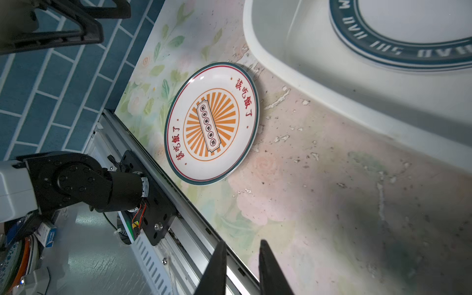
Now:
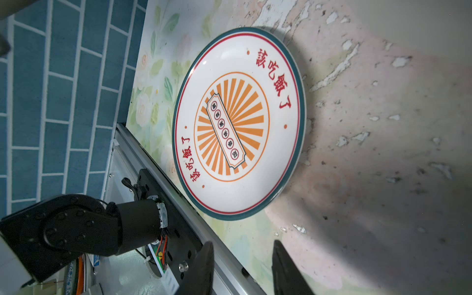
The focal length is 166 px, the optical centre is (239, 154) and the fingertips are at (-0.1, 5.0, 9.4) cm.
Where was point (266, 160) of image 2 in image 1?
[233, 147]
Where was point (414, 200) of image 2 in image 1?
[303, 171]
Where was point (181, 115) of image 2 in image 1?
[175, 111]
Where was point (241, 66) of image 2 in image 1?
[225, 86]
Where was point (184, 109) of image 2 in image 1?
[178, 106]
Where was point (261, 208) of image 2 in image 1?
[225, 175]
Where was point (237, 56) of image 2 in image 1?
[224, 79]
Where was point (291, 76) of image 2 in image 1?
[254, 99]
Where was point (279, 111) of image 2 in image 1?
[245, 118]
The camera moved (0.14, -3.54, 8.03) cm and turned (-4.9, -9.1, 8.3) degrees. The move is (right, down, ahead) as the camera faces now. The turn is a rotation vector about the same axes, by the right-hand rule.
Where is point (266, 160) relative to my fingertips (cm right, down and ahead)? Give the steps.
In image 1: (233, 147)
Lens distortion: small
Corrected for the turn = (233, 147) rotated by (4.9, 9.1, -8.3) degrees = (257, 132)
Parallax in y = 132 − 160 = -28 px
Pixels from centre = 132 − 154 = -22 px
Depth = (focal length × move down − pixels from centre × move ahead) / parallax = (166 × (-3.54) − (-22) × 8.03) / (-28) = (-587.64 − (-176.66)) / (-28) = -410.98 / (-28) = 14.7 cm
Right of the camera = (x − centre x) × depth / focal length = (266 − 239) × 14.7 / 166 = 2.4 cm
Down from the camera = (y − centre y) × depth / focal length = (160 − 154) × 14.7 / 166 = 0.5 cm
From the fingertips = (right, down, depth) − fingertips = (2.4, 0.5, 14.7) − (-0.1, 5.0, 9.4) = (2.5, -4.5, 5.3) cm
Between the fingers? no
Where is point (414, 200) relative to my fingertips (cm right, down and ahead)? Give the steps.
In image 1: (303, 171)
Lens distortion: small
Corrected for the turn = (303, 171) rotated by (4.9, 9.1, -8.3) degrees = (336, 145)
Parallax in x = 336 − 414 = -78 px
Pixels from centre = 336 − 239 = 97 px
Depth = (focal length × move right − pixels from centre × move ahead) / parallax = (166 × 0.14 − 97 × 8.03) / (-78) = (23.24 − 778.91) / (-78) = -755.67 / (-78) = 9.7 cm
Right of the camera ≈ 10.2 cm
Down from the camera ≈ 2.5 cm
From the fingertips = (right, down, depth) − fingertips = (10.2, 2.5, 9.7) − (-0.1, 5.0, 9.4) = (10.3, -2.5, 0.3) cm
Between the fingers? no
